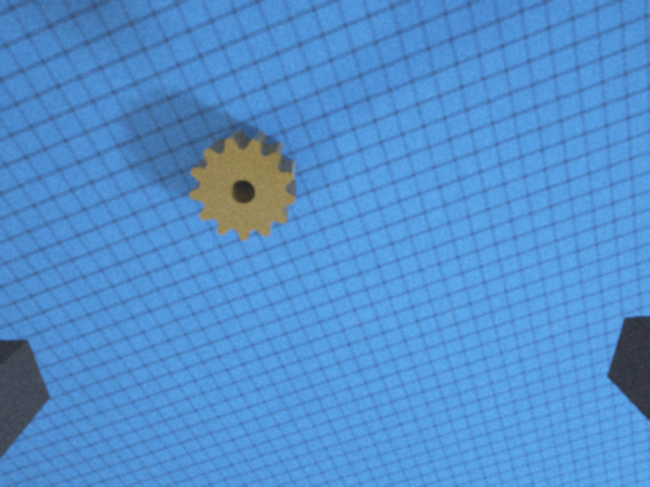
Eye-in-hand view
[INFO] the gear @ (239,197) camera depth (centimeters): 13.7
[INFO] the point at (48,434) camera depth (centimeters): 19.4
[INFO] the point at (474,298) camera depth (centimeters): 17.7
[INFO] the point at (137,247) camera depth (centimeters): 15.9
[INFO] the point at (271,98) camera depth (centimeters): 14.0
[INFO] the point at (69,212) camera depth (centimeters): 15.2
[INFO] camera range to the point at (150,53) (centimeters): 13.3
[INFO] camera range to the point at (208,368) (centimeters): 18.4
